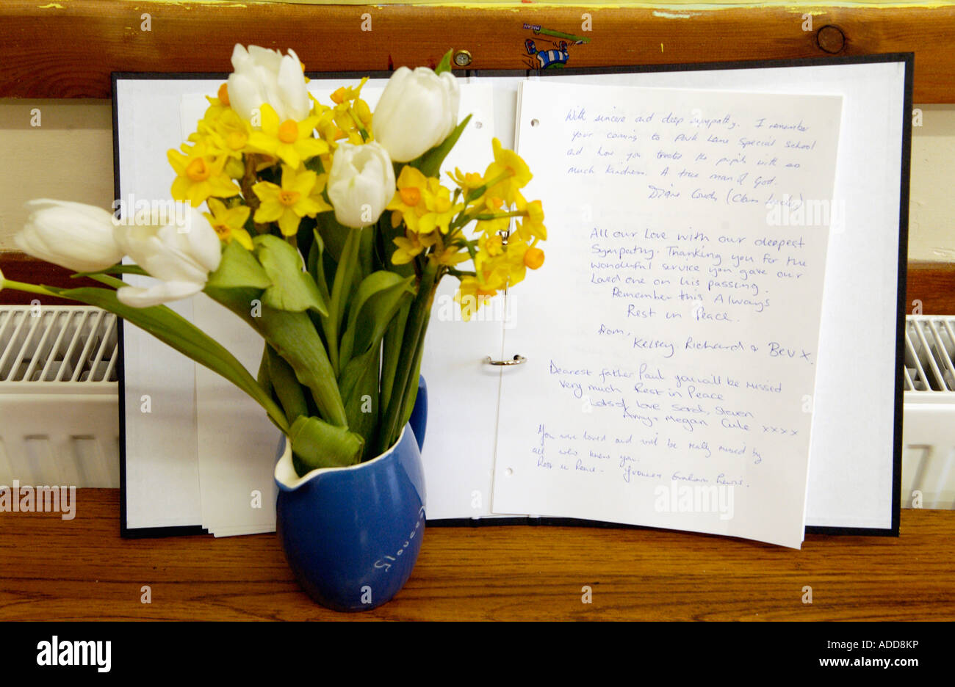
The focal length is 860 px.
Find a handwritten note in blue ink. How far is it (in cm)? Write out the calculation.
Location: (668, 307)
Edge pixels: (646, 521), (696, 94)
Apparent size = √((696 - 646)² + (521 - 94)²) = 430 px
Actual size ≈ 29.8 cm
Depth = focal length × actual size / apparent size = 860 × 29.8 / 430 = 59.6 cm
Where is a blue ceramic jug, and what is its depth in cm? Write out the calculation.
Location: (355, 521)
Edge pixels: (311, 595), (426, 387)
Apparent size = √((426 - 311)² + (595 - 387)²) = 238 px
Actual size ≈ 14.0 cm
Depth = focal length × actual size / apparent size = 860 × 14.0 / 238 = 50.6 cm
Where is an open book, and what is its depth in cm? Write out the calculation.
Location: (619, 313)
Edge pixels: (126, 416), (900, 256)
Apparent size = √((900 - 126)² + (416 - 256)²) = 790 px
Actual size ≈ 54.7 cm
Depth = focal length × actual size / apparent size = 860 × 54.7 / 790 = 59.5 cm
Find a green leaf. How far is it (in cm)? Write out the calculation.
Location: (181, 340)
Edge pixels: (47, 287), (287, 425)
Apparent size = √((287 - 47)² + (425 - 287)²) = 277 px
Actual size ≈ 15.9 cm
Depth = focal length × actual size / apparent size = 860 × 15.9 / 277 = 49.4 cm
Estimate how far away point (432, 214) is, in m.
0.438
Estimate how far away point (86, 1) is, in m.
0.625
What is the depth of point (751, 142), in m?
0.586
